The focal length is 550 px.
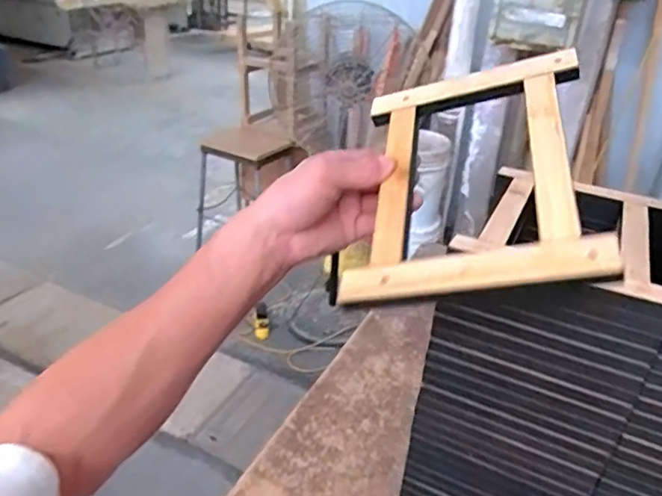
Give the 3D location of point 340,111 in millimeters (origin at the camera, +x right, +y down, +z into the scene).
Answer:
(36, -522, 2118)

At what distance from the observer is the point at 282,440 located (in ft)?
3.589

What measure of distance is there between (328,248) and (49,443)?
24.2 centimetres

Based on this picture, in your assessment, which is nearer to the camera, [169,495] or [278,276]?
[278,276]

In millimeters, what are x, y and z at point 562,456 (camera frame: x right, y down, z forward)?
(222, 199, 530)

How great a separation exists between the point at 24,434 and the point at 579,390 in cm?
44.1

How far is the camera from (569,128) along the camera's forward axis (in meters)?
2.507

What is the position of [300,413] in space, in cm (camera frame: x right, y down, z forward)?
(-6.4, 34.9, 116.6)

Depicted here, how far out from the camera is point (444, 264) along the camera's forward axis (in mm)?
365

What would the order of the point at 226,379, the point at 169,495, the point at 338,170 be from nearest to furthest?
the point at 338,170 → the point at 169,495 → the point at 226,379

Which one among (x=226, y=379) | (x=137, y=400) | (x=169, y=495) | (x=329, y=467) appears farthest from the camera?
(x=226, y=379)

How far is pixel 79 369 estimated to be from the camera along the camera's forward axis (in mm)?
383

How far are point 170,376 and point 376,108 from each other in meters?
0.300

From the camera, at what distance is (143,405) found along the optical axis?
1.301 ft

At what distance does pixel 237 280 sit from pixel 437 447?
1.045 ft

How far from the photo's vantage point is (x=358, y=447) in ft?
3.582

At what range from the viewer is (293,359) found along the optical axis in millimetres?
2480

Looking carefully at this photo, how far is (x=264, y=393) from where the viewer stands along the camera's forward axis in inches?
89.50

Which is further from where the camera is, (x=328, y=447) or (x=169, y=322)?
(x=328, y=447)

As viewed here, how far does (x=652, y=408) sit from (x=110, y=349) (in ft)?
1.443

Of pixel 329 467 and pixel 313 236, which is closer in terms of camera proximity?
pixel 313 236

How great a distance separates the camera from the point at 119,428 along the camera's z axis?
388mm

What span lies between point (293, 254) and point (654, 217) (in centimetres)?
40.7
